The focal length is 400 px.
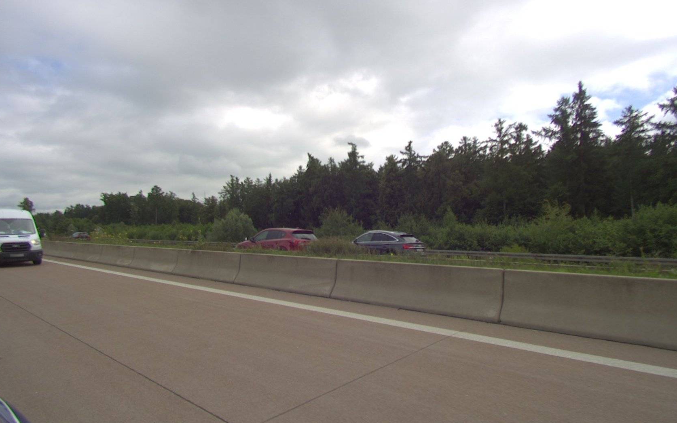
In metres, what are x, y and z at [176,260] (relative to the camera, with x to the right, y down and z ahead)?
(-5.28, 1.57, 13.15)

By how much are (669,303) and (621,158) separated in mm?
80405

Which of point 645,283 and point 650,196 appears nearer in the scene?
point 645,283

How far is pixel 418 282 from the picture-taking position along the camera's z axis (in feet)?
23.5

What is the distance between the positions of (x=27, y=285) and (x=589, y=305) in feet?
43.1

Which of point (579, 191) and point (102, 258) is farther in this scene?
point (579, 191)

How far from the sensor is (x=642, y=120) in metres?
68.1

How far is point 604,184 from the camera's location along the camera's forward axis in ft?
244

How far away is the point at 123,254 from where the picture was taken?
16.1 m

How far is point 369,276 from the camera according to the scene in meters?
7.93

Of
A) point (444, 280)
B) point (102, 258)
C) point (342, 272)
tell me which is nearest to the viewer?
point (444, 280)

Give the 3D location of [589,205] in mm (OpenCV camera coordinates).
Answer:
(47038, -993, 75705)

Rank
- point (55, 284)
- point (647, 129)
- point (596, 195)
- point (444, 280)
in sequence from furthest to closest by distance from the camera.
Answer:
point (596, 195) → point (647, 129) → point (55, 284) → point (444, 280)

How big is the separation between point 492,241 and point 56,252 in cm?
4395

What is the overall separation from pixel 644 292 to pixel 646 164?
2976 inches

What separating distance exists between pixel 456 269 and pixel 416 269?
75 centimetres

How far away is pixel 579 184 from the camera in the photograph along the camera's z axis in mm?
75445

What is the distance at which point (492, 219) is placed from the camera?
257 feet

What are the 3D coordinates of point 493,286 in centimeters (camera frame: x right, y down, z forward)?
(243, 116, 632)

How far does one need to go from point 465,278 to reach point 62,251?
22.7m

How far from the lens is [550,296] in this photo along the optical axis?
5.76 metres

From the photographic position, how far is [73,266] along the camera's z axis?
55.0 feet

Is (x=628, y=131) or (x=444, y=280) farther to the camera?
(x=628, y=131)
